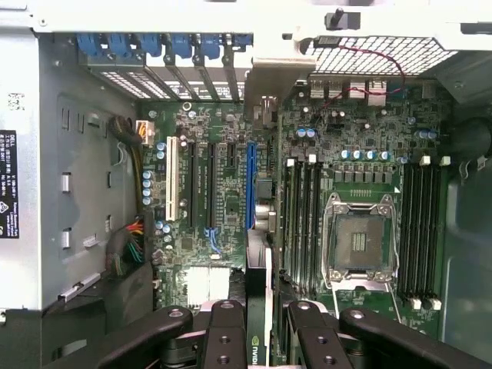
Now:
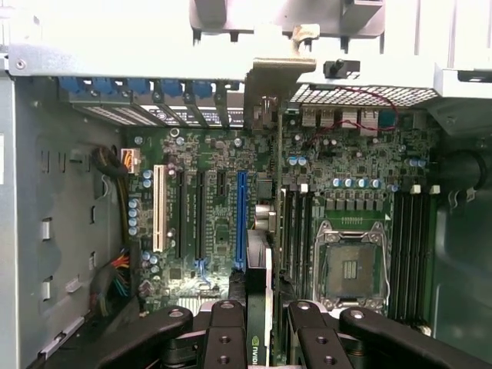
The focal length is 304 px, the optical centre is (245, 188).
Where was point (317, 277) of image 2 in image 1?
[325, 248]
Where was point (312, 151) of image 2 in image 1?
[321, 123]
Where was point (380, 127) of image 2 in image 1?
[388, 95]
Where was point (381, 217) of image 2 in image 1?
[390, 190]
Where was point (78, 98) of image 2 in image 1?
[96, 61]
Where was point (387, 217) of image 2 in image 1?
[396, 190]
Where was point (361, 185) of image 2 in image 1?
[370, 157]
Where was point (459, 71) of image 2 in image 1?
[462, 24]
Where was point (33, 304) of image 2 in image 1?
[53, 249]
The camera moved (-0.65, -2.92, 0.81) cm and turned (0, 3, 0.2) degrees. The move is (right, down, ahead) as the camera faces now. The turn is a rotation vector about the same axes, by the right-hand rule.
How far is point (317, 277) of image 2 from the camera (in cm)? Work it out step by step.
Match in image 1: (325, 248)
Lens distortion: small
Corrected for the turn = (325, 248) rotated by (0, -3, -0.2) degrees = (308, 247)
Disparity in y = 247 - 277 = -30 px
Pixels from centre = 247 - 188 = 59 px
Depth = (focal length * move down - pixels from centre * move ahead) / disparity = (304 * (-2.92) - 59 * 0.81) / (-30) = (-887.68 - 47.79) / (-30) = -935.47 / (-30) = 31.2 cm
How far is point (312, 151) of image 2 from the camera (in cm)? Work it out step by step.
Match in image 1: (321, 123)
Lens distortion: small
Corrected for the turn = (321, 123) rotated by (0, -3, -0.2) degrees = (304, 124)
Disparity in y = 124 - 151 = -27 px
Pixels from centre = 124 - 188 = -64 px
Depth = (focal length * move down - pixels from centre * move ahead) / disparity = (304 * (-2.92) - (-64) * 0.81) / (-27) = (-887.68 - (-51.84)) / (-27) = -835.84 / (-27) = 31.0 cm
